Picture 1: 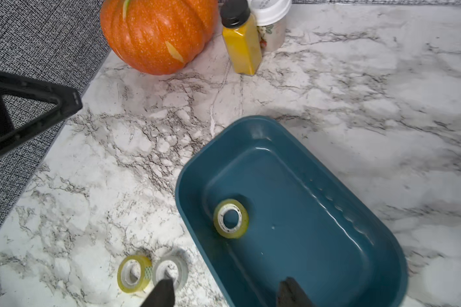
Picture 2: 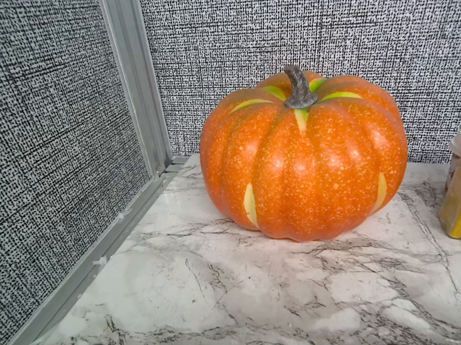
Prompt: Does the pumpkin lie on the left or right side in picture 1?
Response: left

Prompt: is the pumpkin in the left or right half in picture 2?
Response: right

